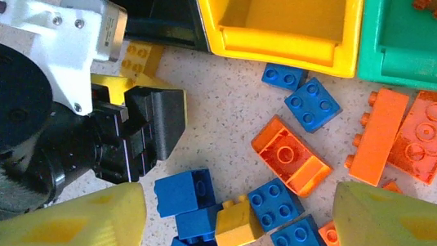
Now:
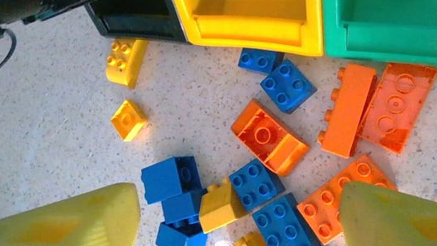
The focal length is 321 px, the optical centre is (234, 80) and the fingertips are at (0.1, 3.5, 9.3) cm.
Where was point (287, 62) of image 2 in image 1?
[314, 81]
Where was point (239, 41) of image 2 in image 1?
[266, 56]
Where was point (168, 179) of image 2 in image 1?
[183, 192]
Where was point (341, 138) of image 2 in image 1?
[370, 165]
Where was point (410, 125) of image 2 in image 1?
out of view
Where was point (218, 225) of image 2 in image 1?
[235, 245]
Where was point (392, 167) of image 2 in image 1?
[418, 196]
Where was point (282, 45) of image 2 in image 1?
[312, 64]
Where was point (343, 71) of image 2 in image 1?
[375, 96]
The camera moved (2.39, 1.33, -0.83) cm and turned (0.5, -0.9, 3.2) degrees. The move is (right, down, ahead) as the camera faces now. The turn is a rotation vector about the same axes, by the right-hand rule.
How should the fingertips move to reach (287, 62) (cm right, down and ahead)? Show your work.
Match in image 1: (314, 81)
Lens distortion: small
Without the rotation = (314, 81) rotated by (-0.5, 0.9, -3.2) degrees = (319, 79)
Shift in x = 319 − 287 = 32 px
Pixels from centre = 319 − 234 = 85 px
Depth = (focal length × move right − pixels from centre × move ahead) / shift = (321 × 2.39 − 85 × (-0.83)) / 32 = (767.19 − (-70.55)) / 32 = 837.74 / 32 = 26.2 cm
Right of the camera = (x − centre x) × depth / focal length = (287 − 234) × 26.2 / 321 = 4.3 cm
Down from the camera = (y − centre y) × depth / focal length = (62 − 80) × 26.2 / 321 = -1.5 cm
Offset = (right, down, depth) − fingertips = (4.3, -1.5, 26.2) − (0.1, 3.5, 9.3) = (4.2, -5.0, 16.9) cm
Would the fingertips close on that exact spot? no
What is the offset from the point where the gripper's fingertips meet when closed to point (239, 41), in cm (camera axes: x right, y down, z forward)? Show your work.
Match in image 1: (266, 56)
Lens distortion: small
Without the rotation = (266, 56) rotated by (-0.5, 0.9, -3.2) degrees = (270, 57)
Shift in x = 270 − 239 = 31 px
Pixels from centre = 270 − 234 = 36 px
Depth = (focal length × move right − pixels from centre × move ahead) / shift = (321 × 2.39 − 36 × (-0.83)) / 31 = (767.19 − (-29.88)) / 31 = 797.07 / 31 = 25.7 cm
Right of the camera = (x − centre x) × depth / focal length = (239 − 234) × 25.7 / 321 = 0.4 cm
Down from the camera = (y − centre y) × depth / focal length = (41 − 80) × 25.7 / 321 = -3.1 cm
Offset = (right, down, depth) − fingertips = (0.4, -3.1, 25.7) − (0.1, 3.5, 9.3) = (0.3, -6.6, 16.4) cm
Would the fingertips close on that exact spot? no
